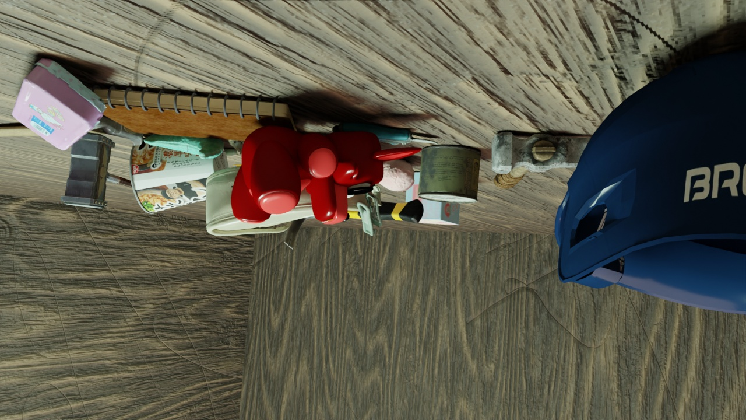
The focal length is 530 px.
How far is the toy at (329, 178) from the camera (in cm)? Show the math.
Edges: (244, 140), (418, 152)
Actual size across the view ≈ 20.9 cm
Apparent size = √((418 − 244)² + (152 − 140)²) = 174 px
Depth = focal length × actual size ÷ apparent size = 530 × 20.9 ÷ 174 = 63.7 cm
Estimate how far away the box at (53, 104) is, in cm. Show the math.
Edges: (24, 77), (91, 130)
Actual size across the view ≈ 9.5 cm
Apparent size = √((91 − 24)² + (130 − 77)²) = 85 px
Depth = focal length × actual size ÷ apparent size = 530 × 9.5 ÷ 85 = 59.2 cm
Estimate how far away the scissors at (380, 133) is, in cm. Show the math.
Edges: (333, 126), (437, 143)
Actual size across the view ≈ 13.9 cm
Apparent size = √((437 − 333)² + (143 − 126)²) = 105 px
Depth = focal length × actual size ÷ apparent size = 530 × 13.9 ÷ 105 = 70.2 cm
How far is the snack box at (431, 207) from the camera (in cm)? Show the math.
Edges: (410, 187), (457, 225)
Actual size across the view ≈ 11.7 cm
Apparent size = √((457 − 410)² + (225 − 187)²) = 60 px
Depth = focal length × actual size ÷ apparent size = 530 × 11.7 ÷ 60 = 103.3 cm
